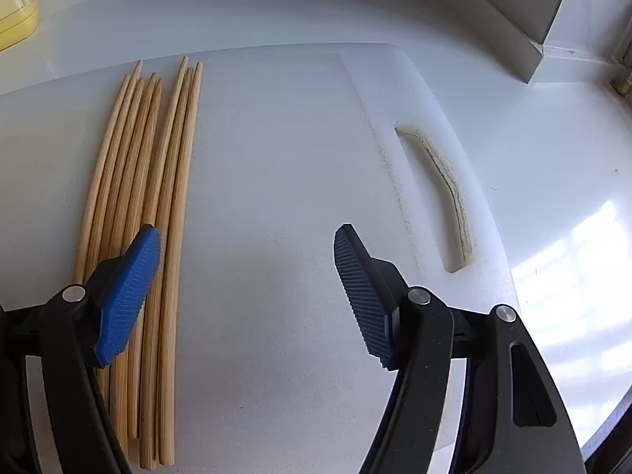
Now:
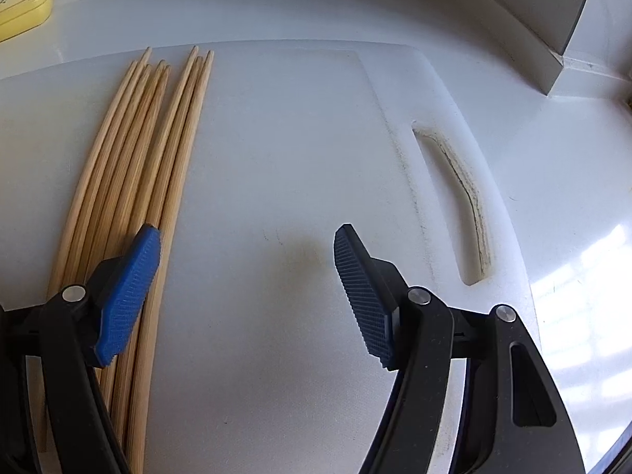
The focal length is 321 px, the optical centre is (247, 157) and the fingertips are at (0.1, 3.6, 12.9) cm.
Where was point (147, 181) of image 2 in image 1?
[152, 193]
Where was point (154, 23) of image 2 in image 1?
[142, 32]
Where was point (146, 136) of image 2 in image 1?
[146, 149]
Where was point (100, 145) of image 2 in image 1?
[104, 161]
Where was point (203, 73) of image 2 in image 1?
[194, 84]
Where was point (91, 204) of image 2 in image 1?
[101, 218]
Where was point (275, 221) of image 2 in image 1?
[273, 225]
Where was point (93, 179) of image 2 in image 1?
[100, 194]
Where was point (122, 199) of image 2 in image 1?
[130, 212]
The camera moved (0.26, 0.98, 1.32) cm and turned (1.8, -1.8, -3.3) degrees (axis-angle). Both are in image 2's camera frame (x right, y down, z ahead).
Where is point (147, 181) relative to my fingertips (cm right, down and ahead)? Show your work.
In image 1: (152, 193)
Lens distortion: small
With the camera's turn undone = (152, 193) rotated by (-1.8, 1.8, 3.3) degrees = (160, 198)
Parallax in y = 198 - 181 = 17 px
Pixels from centre = 198 - 157 = 41 px
Depth = (focal length · move down - pixels from centre · move ahead) / parallax = (321 · 0.98 - 41 · 1.32) / 17 = (314.58 - 54.12) / 17 = 260.46 / 17 = 15.3 cm
Right of the camera ≈ -5.0 cm
Down from the camera ≈ 1.2 cm
From the fingertips = (right, down, depth) - fingertips = (-5.0, 1.2, 15.3) - (0.1, 3.6, 12.9) = (-5.1, -2.4, 2.4) cm
Is that point where the fingertips would close? no
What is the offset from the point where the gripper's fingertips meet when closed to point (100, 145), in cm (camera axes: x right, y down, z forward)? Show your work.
In image 1: (104, 161)
Lens distortion: small
With the camera's turn undone = (104, 161) rotated by (-1.8, 1.8, 3.3) degrees = (116, 163)
Parallax in y = 163 - 145 = 18 px
Pixels from centre = 163 - 157 = 6 px
Depth = (focal length · move down - pixels from centre · move ahead) / parallax = (321 · 0.98 - 6 · 1.32) / 18 = (314.58 - 7.92) / 18 = 306.66 / 18 = 17.0 cm
Right of the camera ≈ -8.5 cm
Down from the camera ≈ -0.7 cm
From the fingertips = (right, down, depth) - fingertips = (-8.5, -0.7, 17.0) - (0.1, 3.6, 12.9) = (-8.6, -4.3, 4.1) cm
Is that point where the fingertips would close? no
